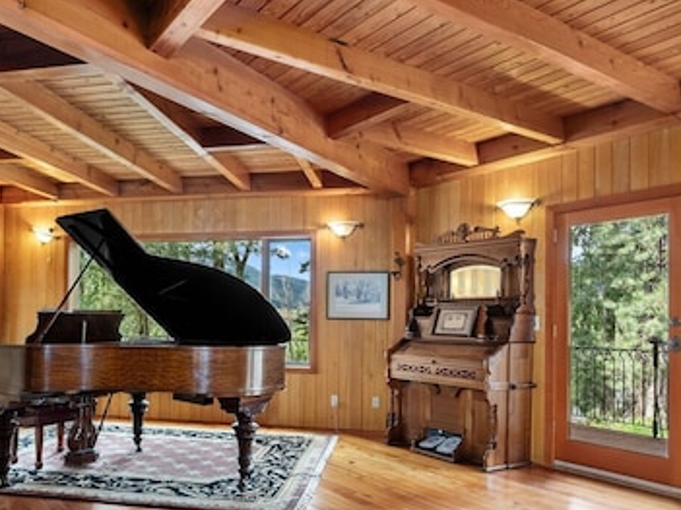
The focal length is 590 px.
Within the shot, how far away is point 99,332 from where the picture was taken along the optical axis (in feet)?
13.5

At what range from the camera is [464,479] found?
163 inches

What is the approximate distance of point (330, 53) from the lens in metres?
3.28

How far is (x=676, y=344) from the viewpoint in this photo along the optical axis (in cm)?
414

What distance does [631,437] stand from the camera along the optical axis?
432cm

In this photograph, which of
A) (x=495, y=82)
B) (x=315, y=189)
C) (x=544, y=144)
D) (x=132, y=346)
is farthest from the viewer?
(x=315, y=189)

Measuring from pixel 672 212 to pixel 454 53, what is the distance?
1877mm

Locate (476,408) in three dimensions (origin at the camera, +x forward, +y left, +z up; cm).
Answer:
(473, -104, -121)

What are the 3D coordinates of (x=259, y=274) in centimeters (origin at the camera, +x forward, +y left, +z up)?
(617, 87, -21)

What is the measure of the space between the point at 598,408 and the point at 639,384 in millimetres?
338

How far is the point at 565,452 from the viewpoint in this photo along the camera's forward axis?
15.1 feet

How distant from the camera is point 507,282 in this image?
4892mm

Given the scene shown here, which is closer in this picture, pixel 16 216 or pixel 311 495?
pixel 311 495

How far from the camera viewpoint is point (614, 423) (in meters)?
4.42

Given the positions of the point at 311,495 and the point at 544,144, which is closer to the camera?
the point at 311,495

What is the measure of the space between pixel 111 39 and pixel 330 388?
4.07 m

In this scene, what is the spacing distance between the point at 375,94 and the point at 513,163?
1.59 m

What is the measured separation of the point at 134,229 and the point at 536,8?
448cm

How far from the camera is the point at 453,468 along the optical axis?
14.7 ft

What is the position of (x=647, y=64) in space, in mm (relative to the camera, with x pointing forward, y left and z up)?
(3834, -1743, 1077)

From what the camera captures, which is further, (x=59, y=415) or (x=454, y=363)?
(x=454, y=363)

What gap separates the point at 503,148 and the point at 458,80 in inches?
50.1

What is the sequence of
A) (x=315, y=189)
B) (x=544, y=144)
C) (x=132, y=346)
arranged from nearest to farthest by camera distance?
(x=132, y=346) → (x=544, y=144) → (x=315, y=189)
